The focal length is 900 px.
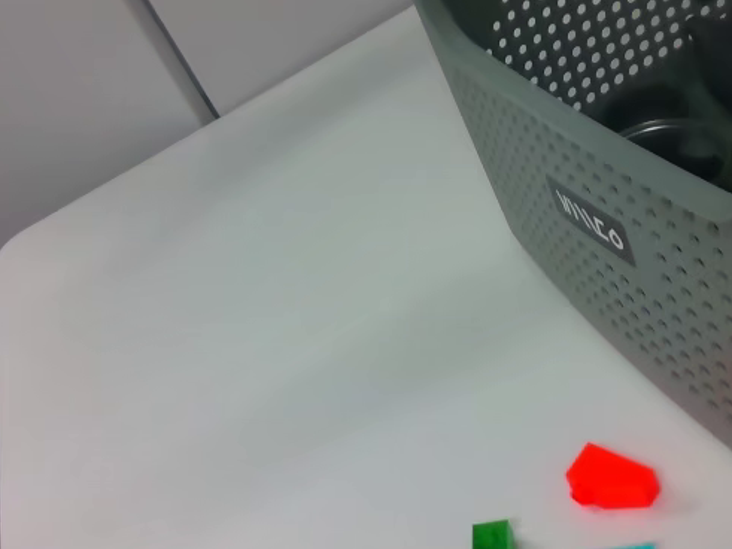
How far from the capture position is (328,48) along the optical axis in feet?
2.686

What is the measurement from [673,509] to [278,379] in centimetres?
23.6

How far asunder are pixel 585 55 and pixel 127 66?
1.363 ft

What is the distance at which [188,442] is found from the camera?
0.508 meters

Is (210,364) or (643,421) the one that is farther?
(210,364)

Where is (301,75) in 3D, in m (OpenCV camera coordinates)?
(-0.056, -0.174, 0.793)

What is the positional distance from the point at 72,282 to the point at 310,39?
0.299 m

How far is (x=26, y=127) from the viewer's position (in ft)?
2.590

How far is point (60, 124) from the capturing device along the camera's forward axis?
795mm

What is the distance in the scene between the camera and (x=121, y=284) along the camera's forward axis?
0.664 m

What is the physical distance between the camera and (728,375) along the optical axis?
0.319 m

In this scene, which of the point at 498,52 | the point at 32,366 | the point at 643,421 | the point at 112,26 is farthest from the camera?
the point at 112,26

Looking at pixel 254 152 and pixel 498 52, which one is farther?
pixel 254 152

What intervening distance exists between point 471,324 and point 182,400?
0.595ft

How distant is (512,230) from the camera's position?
0.496 metres

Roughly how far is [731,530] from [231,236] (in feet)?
1.330

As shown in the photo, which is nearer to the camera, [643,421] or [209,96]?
[643,421]

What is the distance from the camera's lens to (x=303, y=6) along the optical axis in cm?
79.0

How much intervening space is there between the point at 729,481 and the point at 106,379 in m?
0.386

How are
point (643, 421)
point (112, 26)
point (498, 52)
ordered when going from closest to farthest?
point (643, 421), point (498, 52), point (112, 26)

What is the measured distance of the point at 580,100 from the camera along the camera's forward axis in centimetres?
54.4

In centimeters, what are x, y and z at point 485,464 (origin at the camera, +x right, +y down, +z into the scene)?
(5.5, 8.7, 41.1)

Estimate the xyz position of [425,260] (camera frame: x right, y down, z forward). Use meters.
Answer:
(0.036, -0.008, 0.536)
